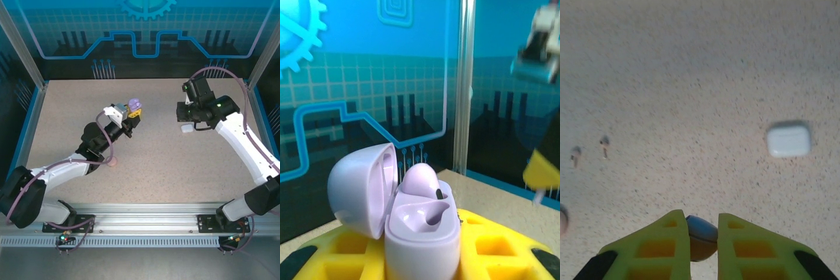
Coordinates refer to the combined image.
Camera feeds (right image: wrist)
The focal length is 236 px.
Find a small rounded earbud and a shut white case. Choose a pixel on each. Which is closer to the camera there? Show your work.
Small rounded earbud: pixel (604, 143), depth ≈ 39.4 cm
Shut white case: pixel (788, 140), depth ≈ 32.6 cm
Comparison: 32.6 < 39.4
Closer: shut white case
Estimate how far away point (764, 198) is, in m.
0.337
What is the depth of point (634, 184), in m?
0.377
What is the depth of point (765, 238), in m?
0.070
